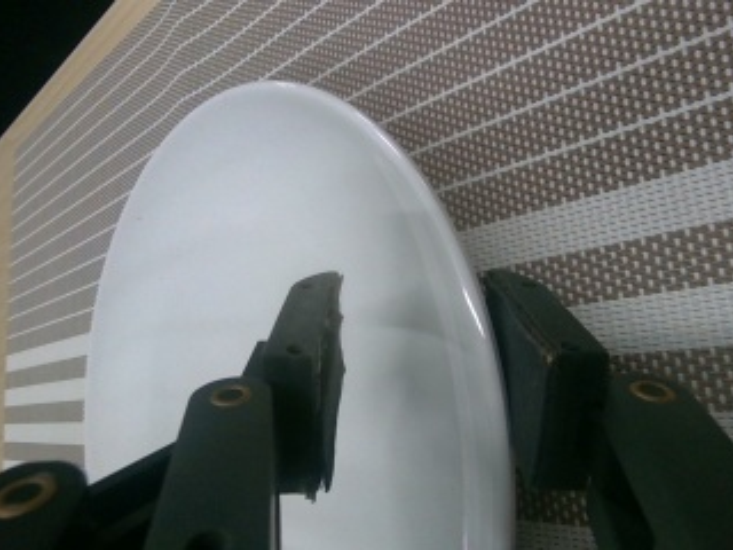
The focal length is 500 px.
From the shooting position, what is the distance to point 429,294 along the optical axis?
10.1cm

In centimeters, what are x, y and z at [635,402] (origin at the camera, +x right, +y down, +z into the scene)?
(3.5, 1.6, 6.4)

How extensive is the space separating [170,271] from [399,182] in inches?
5.08

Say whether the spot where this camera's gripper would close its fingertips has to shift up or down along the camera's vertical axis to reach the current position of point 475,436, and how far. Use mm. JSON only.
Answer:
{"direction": "down", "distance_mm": 22}

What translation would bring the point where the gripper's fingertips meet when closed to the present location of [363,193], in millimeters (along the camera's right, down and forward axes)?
(-10, -26, 8)

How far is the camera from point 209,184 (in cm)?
17.9

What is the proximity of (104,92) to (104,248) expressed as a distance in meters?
0.088

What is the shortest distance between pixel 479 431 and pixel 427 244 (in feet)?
0.122

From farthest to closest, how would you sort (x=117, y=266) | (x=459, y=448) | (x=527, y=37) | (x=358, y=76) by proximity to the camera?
(x=117, y=266), (x=358, y=76), (x=527, y=37), (x=459, y=448)

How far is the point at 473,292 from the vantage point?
87mm

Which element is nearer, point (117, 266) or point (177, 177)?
point (177, 177)

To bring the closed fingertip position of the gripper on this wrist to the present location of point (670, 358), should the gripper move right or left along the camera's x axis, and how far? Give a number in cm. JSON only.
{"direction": "right", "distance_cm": 4.9}

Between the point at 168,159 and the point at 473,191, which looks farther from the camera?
the point at 168,159

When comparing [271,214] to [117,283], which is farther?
[117,283]

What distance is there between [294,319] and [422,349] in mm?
31

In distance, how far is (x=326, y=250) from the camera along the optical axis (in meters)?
0.137

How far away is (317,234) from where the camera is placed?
0.460 feet

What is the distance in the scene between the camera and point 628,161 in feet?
0.334

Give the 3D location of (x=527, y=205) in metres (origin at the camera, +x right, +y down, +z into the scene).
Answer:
(0.037, -0.016, 0.115)

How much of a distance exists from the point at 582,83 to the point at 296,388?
90mm

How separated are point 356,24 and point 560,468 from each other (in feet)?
0.454

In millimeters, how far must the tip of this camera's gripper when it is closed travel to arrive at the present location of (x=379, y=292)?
8

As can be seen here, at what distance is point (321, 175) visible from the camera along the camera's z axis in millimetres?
135

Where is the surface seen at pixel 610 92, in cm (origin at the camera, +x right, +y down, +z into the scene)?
(5.2, -3.9, 10.5)

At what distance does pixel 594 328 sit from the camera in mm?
104

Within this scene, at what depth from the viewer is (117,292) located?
212 mm

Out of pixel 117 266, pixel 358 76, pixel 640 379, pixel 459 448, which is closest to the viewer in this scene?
pixel 640 379
